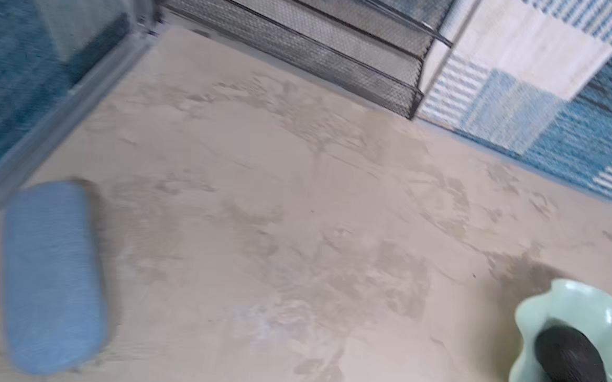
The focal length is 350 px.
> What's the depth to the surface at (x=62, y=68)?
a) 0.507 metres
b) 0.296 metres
a)
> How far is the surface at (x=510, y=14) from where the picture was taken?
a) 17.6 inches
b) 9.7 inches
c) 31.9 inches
a)
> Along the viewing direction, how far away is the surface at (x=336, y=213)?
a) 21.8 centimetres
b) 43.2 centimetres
b)
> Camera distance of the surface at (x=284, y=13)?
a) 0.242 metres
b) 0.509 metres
b)
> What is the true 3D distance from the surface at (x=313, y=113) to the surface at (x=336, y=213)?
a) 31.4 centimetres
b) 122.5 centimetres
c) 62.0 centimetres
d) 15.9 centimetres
d)
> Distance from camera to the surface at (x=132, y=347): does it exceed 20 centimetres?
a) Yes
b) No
a)
